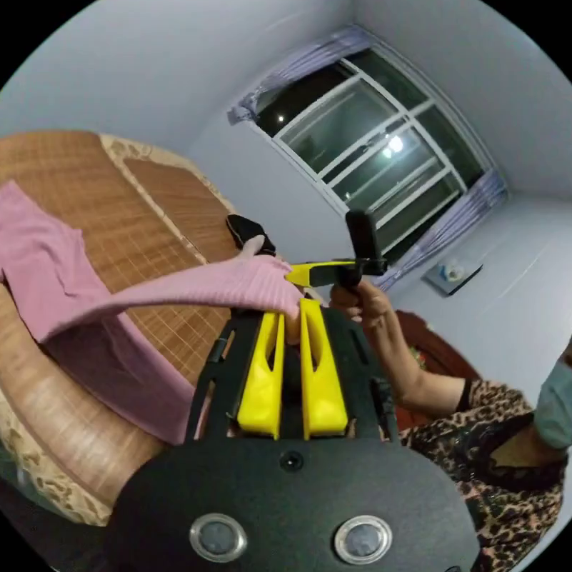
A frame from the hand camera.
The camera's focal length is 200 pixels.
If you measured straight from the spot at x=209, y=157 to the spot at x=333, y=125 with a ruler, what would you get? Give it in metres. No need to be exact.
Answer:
1.5 meters
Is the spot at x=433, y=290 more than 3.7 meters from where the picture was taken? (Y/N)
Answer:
N
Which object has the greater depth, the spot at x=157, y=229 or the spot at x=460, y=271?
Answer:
The spot at x=460, y=271
